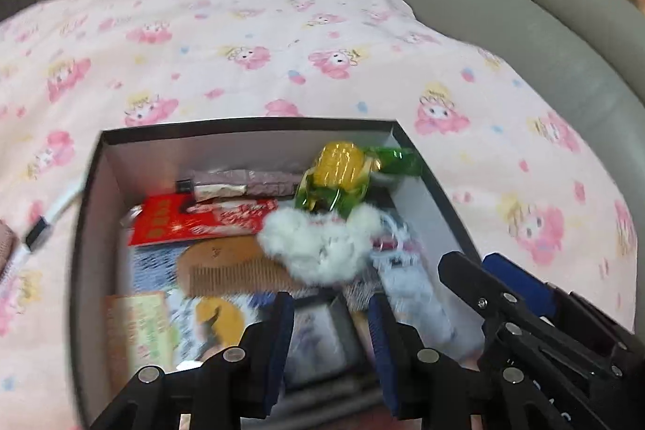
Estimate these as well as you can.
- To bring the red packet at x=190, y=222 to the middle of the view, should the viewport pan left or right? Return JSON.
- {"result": "left"}
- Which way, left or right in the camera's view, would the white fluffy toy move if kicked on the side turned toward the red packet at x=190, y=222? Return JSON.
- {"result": "right"}
